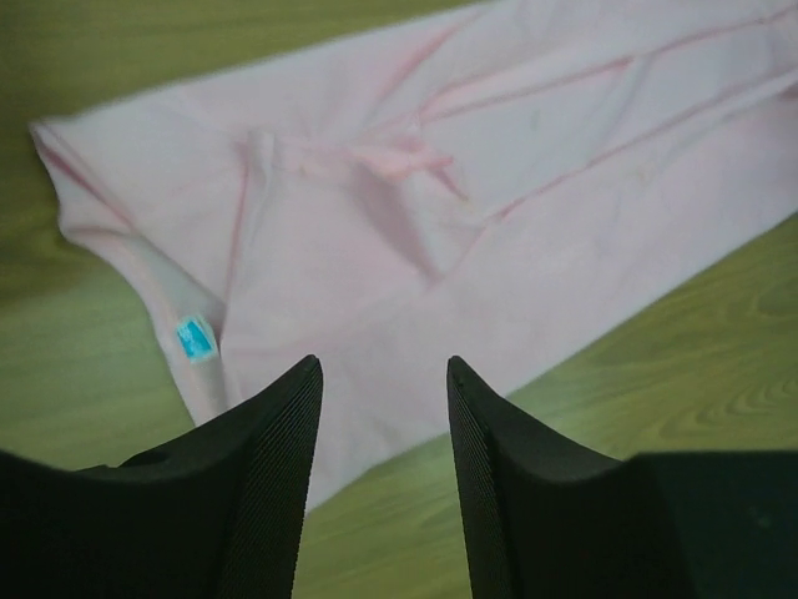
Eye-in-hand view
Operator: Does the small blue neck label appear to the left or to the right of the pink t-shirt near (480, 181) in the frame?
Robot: left
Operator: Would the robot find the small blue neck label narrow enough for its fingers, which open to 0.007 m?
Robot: no
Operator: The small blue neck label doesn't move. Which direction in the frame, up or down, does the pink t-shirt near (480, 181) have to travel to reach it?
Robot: down
